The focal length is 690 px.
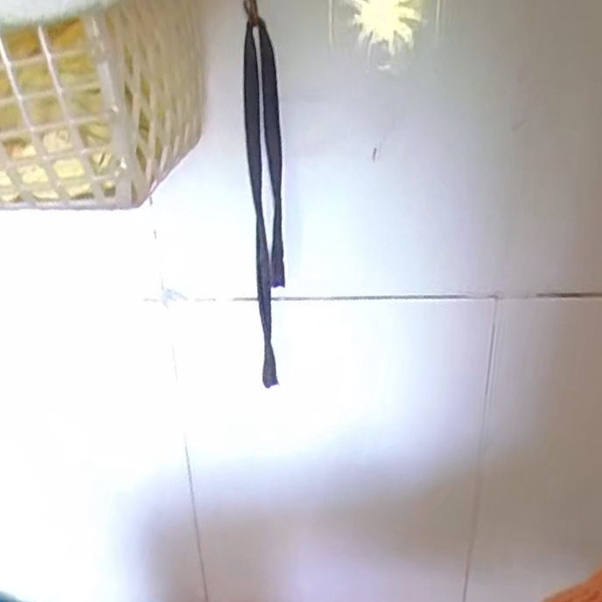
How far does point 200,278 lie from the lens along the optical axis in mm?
416

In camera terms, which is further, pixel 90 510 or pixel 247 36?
pixel 90 510

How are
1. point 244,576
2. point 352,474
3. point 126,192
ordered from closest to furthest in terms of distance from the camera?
1. point 126,192
2. point 352,474
3. point 244,576

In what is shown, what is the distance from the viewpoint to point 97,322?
1.420 ft

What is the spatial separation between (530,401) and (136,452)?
269 millimetres

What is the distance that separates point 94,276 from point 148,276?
34 mm

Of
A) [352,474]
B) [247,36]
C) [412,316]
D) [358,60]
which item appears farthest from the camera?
[352,474]

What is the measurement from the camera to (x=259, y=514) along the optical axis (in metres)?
0.499

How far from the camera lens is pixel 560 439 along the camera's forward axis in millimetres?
479

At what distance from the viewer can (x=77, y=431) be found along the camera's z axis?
0.474 metres

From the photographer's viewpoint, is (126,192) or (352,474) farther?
(352,474)

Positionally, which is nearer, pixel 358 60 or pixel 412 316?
pixel 358 60

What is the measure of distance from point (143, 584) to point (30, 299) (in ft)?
0.829

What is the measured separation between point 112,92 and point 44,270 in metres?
0.214

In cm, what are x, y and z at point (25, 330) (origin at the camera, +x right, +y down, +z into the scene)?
(-17.6, 1.9, 43.6)

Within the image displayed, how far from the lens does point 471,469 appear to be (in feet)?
1.617

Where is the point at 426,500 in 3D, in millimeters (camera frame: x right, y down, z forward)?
(90, 143, 500)

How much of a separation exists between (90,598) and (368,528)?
0.232 meters

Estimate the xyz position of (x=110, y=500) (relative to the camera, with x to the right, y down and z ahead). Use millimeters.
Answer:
(-139, 145, 500)

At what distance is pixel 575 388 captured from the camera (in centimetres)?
45.6

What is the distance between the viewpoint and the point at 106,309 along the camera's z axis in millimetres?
429

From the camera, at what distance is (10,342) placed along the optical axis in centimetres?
44.1

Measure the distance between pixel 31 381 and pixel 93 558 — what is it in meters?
0.163
